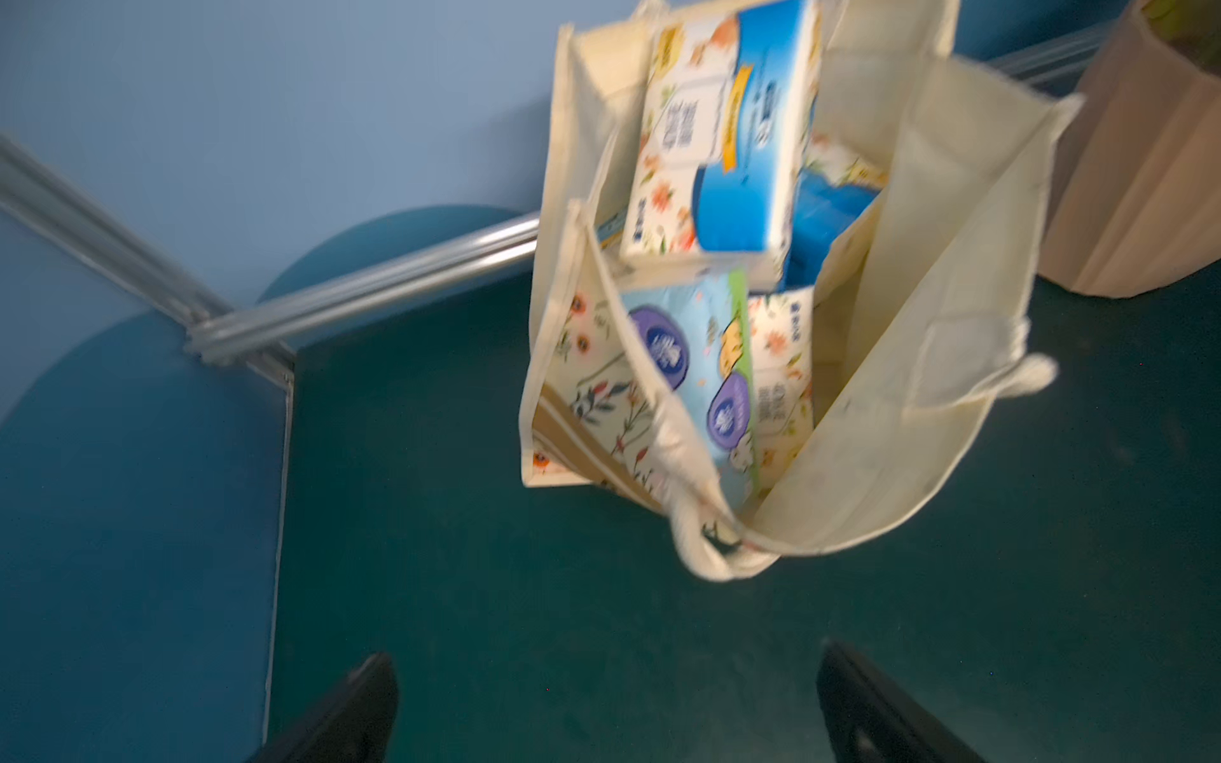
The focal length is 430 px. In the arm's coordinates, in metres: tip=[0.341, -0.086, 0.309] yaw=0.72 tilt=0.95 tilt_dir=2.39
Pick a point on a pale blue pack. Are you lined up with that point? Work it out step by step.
Pale blue pack: pixel (688, 370)
Where the gripper would land if lowered straight down: (649, 637)
Gap right in the picture ~ 0.031 m
Gap up in the picture ~ 0.107 m
Picture right, in the arm's axes = (cos(yaw), sin(yaw)) = (cos(0.72), sin(0.72)) = (0.752, 0.659)
Picture up, in the arm's axes = (-sin(yaw), cos(yaw)) = (-0.659, 0.752)
Move = gap right * picture right + gap up * picture up = 0.031 * (0.752, 0.659) + 0.107 * (-0.659, 0.752) = (-0.047, 0.101) m
Target = tip + move = (0.341, -0.086) + (-0.047, 0.101) = (0.294, 0.015) m
Length of the move = sqrt((-0.047)**2 + 0.101**2) = 0.111 m
Lined up (within 0.02 m)? 0.111 >= 0.02, so no
